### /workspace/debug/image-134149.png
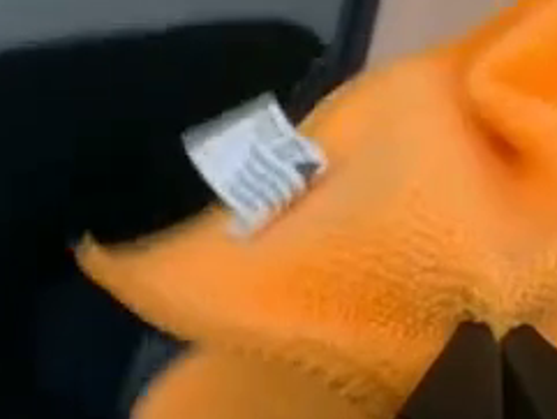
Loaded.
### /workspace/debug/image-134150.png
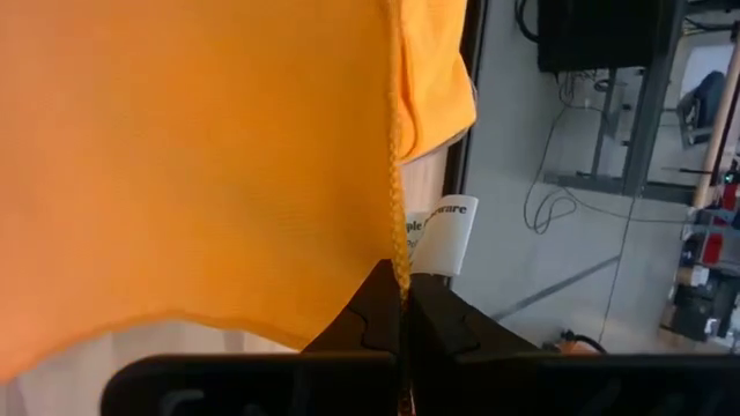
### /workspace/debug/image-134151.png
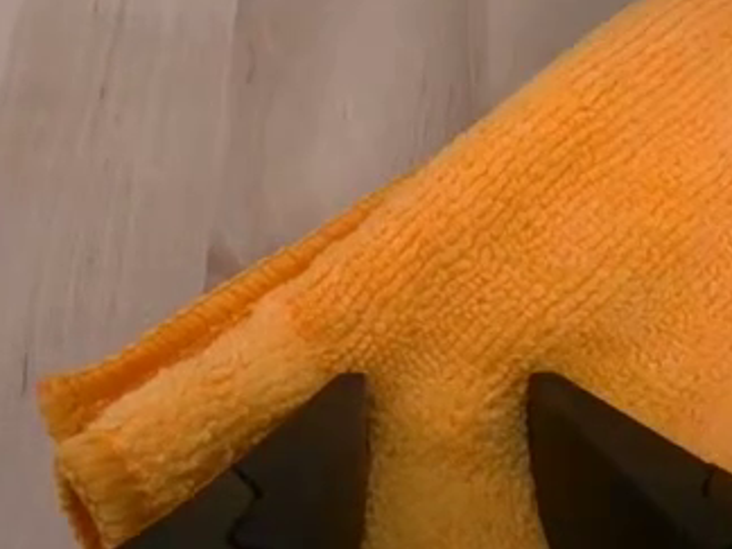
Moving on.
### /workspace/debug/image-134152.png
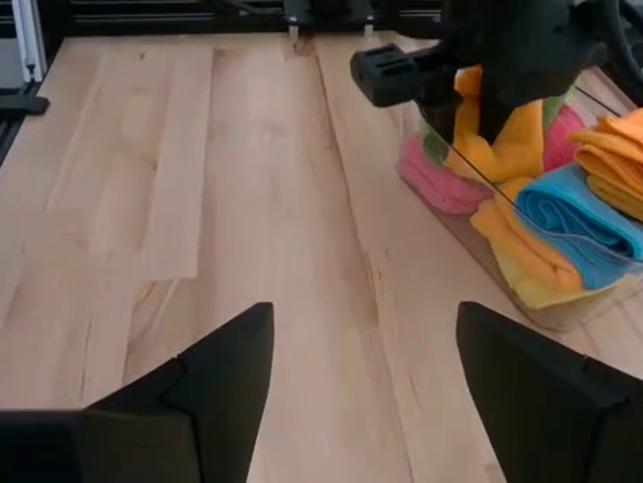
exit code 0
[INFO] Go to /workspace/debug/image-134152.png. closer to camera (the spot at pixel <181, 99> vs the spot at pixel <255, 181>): spot at pixel <255, 181>
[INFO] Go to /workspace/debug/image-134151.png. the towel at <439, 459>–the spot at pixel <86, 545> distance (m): 0.051
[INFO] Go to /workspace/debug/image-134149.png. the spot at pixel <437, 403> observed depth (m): 0.077
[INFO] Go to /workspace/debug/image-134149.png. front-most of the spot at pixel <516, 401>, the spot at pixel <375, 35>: spot at pixel <516, 401>
